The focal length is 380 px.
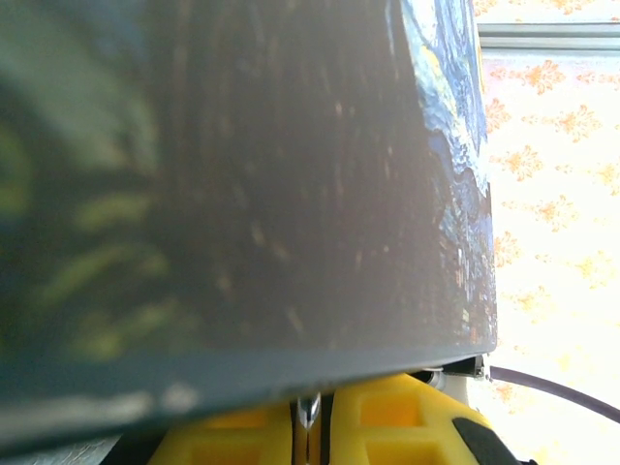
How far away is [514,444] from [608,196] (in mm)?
389

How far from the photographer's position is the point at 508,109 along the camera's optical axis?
2.043 ft

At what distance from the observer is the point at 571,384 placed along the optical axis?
54.1 centimetres

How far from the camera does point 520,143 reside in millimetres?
609

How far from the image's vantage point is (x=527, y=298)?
0.575 m

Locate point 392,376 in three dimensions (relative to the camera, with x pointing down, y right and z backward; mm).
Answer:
(27, 16, -71)

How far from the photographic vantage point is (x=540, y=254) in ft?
1.895

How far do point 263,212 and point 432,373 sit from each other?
170mm

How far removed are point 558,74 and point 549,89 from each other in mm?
27

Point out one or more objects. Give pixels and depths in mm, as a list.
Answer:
- dark box (242, 174): 42 mm
- key (308, 409): 67 mm

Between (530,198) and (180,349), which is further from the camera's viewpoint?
(530,198)

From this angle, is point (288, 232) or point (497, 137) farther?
point (497, 137)

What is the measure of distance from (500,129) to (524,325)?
0.315m

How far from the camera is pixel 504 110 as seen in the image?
24.62 inches

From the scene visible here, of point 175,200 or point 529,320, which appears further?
point 529,320

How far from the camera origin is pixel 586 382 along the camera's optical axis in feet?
1.755

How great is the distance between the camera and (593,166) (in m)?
0.566

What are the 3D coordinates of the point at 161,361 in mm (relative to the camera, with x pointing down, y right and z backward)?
(12, -13, -34)
